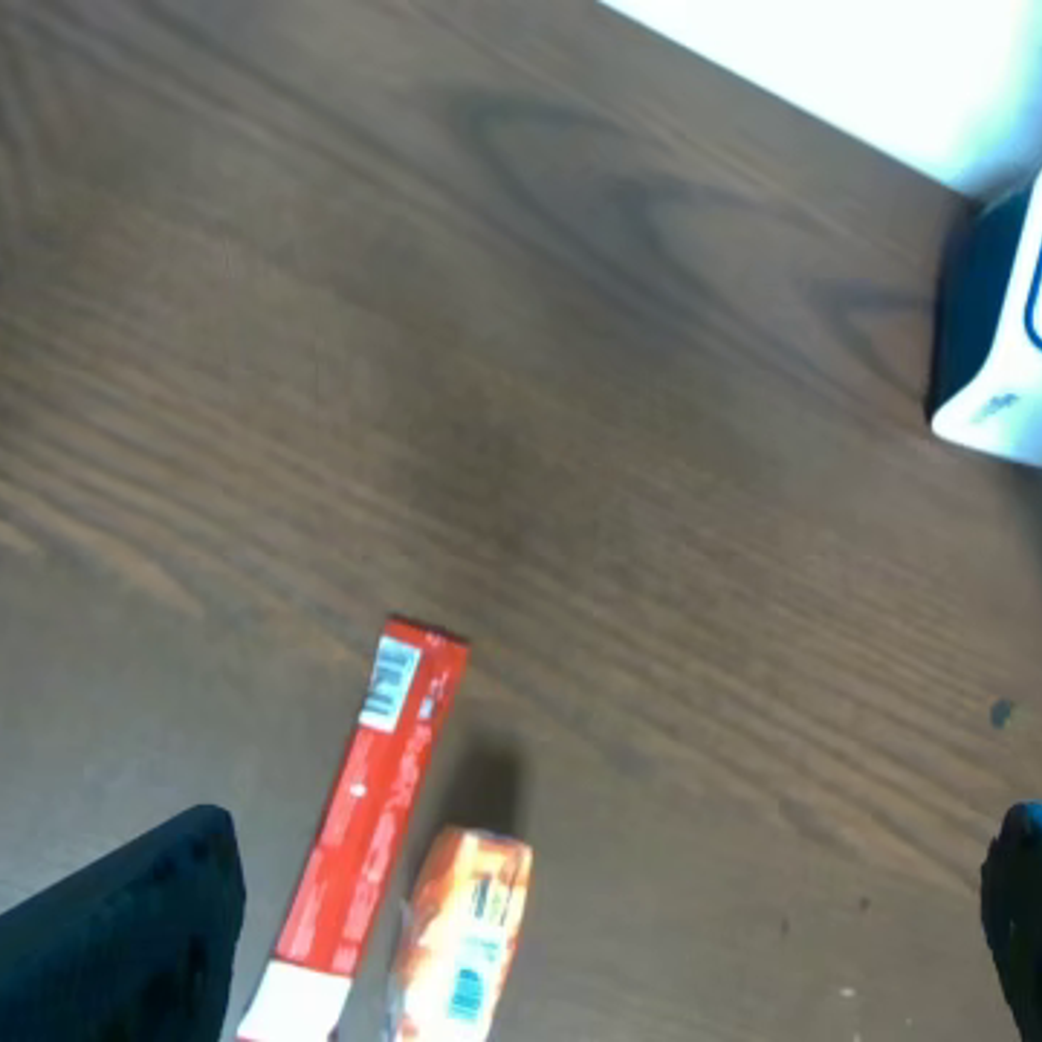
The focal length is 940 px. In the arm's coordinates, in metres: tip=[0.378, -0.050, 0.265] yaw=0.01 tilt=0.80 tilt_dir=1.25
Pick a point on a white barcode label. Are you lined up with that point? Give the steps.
White barcode label: pixel (397, 655)
Spot straight below the gripper: (361, 812)
Error right in the image ~ 0.010 m
Error up in the image ~ 0.057 m
Image right, in the arm's axes = (cos(yaw), sin(yaw)) = (cos(0.01), sin(0.01)) = (1.000, 0.010)
Image up, in the arm's axes = (-sin(yaw), cos(yaw)) = (-0.010, 1.000)
Move = error right * image right + error up * image up = 0.010 * (1.000, 0.010) + 0.057 * (-0.010, 1.000) = (0.009, 0.057) m
Goal = tip + move = (0.378, -0.050) + (0.009, 0.057) = (0.387, 0.007) m
Length of the move = sqrt(0.009**2 + 0.057**2) = 0.058 m
Lined up (within 0.02 m)? 0.058 >= 0.02, so no
